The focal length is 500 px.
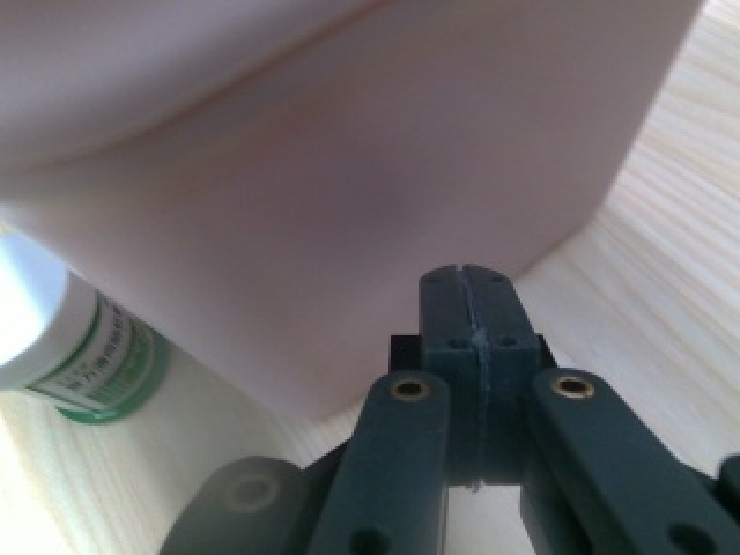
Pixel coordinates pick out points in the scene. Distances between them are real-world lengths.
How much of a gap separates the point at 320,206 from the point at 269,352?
0.056 m

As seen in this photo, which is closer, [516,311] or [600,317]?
[516,311]

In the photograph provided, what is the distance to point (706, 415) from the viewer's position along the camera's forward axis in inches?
5.84

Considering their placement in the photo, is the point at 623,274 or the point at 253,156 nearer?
the point at 253,156

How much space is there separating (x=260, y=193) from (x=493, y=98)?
4.0 centimetres

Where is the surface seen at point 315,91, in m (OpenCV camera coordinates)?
(-0.006, -0.022, 0.061)

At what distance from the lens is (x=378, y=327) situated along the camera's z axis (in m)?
0.121

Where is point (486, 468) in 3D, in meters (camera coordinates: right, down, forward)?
(0.019, 0.031, 0.080)

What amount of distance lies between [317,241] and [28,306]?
3.63 inches

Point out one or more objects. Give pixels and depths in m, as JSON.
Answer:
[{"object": "bottle", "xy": [40, 336], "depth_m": 0.128}]

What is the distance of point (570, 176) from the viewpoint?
0.429 ft

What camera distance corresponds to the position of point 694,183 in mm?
186

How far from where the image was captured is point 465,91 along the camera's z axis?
0.074 m

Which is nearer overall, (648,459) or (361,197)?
(648,459)

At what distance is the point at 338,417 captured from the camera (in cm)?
16.4

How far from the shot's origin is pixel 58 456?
17.1cm

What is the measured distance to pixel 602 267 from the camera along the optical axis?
17.6 centimetres

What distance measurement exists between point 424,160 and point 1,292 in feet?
0.383
